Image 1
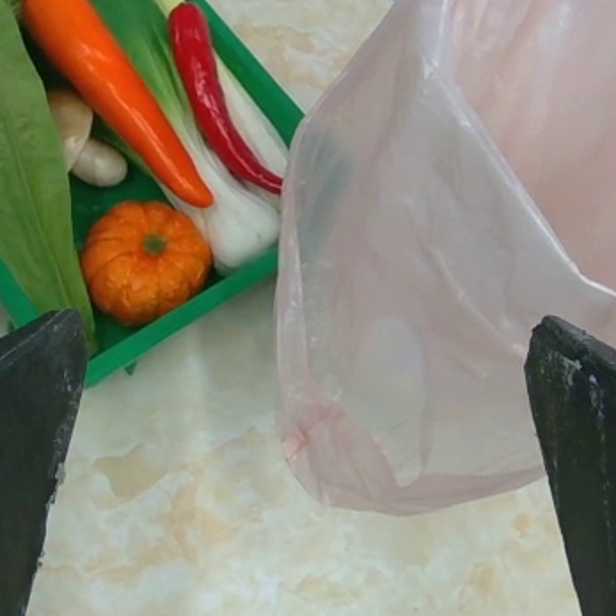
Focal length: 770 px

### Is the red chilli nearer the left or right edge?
left

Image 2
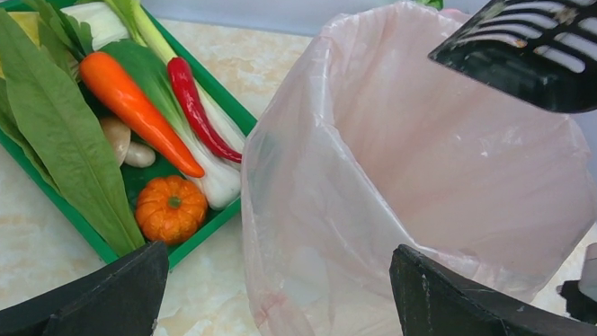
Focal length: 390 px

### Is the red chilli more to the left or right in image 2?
left

